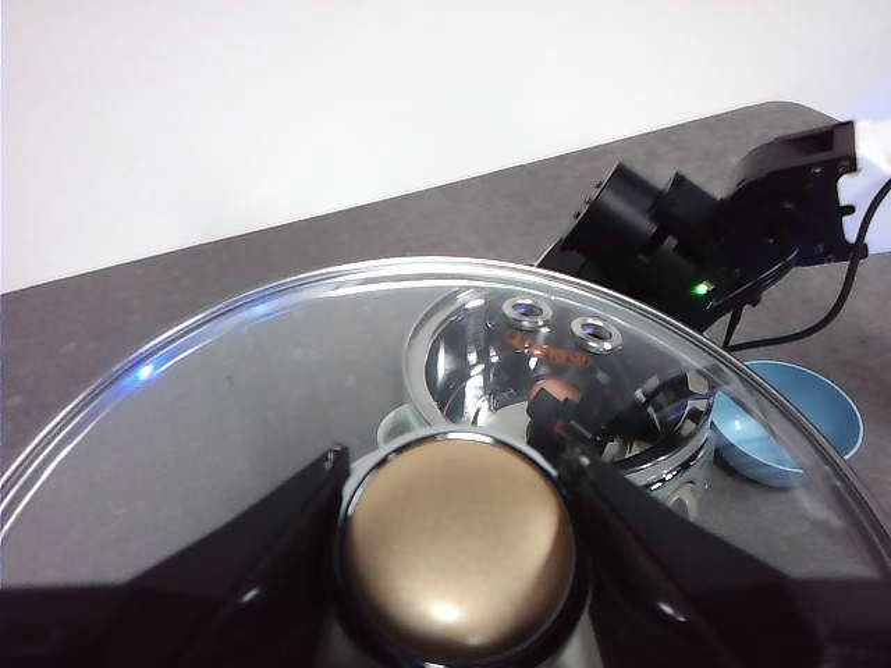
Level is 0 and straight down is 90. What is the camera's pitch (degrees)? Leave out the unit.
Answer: 41
